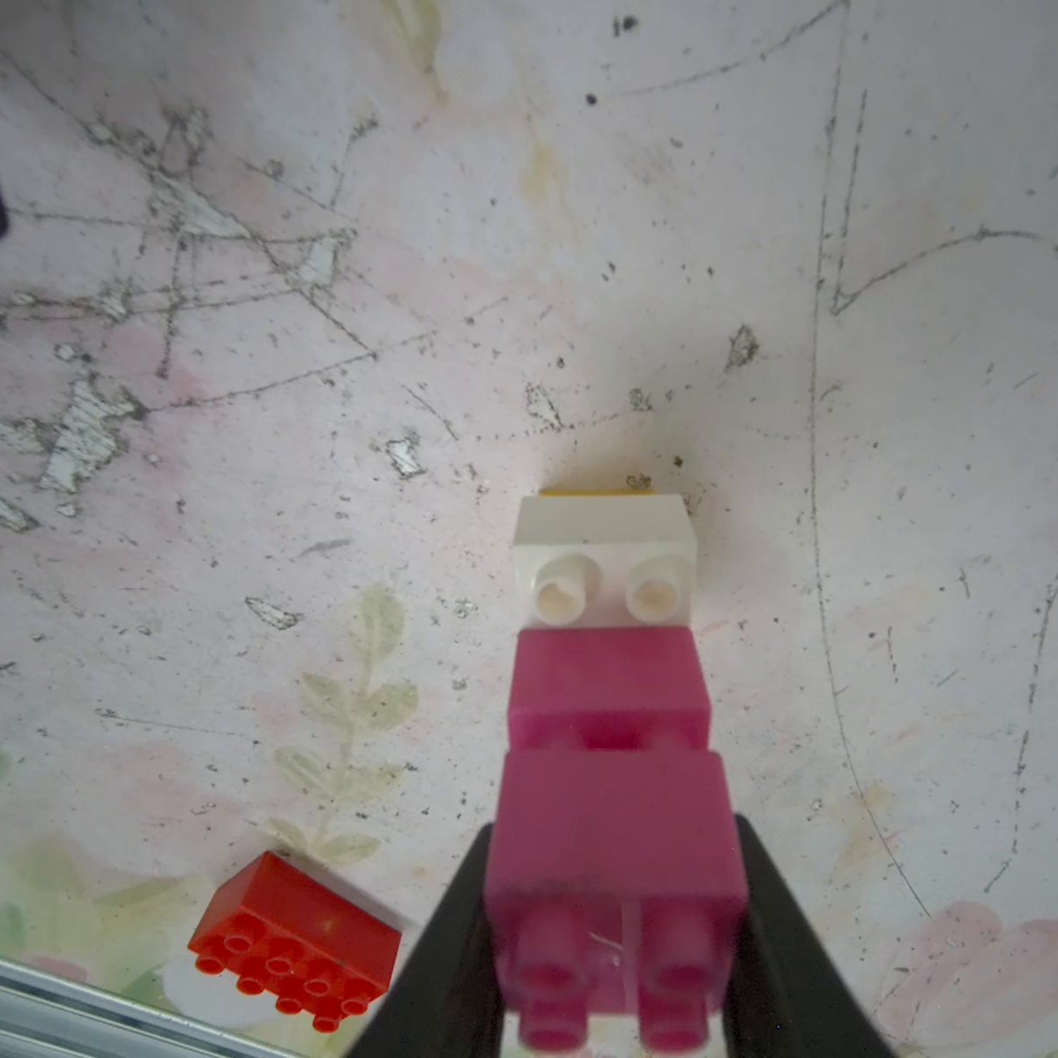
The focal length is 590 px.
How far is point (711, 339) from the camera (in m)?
0.144
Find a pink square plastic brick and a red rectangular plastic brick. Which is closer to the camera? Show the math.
Pink square plastic brick: at (608, 689), depth ≈ 9.4 cm
Red rectangular plastic brick: at (303, 949), depth ≈ 20.6 cm
Comparison: 9.4 < 20.6
Closer to the camera: pink square plastic brick
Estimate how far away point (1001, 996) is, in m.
0.270
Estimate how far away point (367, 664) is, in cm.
18.0
